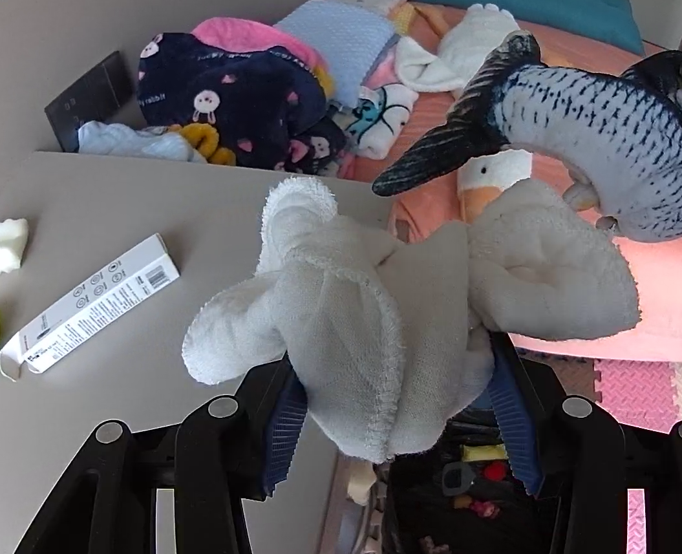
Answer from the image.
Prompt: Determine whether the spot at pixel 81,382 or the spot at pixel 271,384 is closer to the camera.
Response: the spot at pixel 271,384

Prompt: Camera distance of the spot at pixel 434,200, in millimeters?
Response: approximately 707mm

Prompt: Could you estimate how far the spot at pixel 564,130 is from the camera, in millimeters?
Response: approximately 111mm

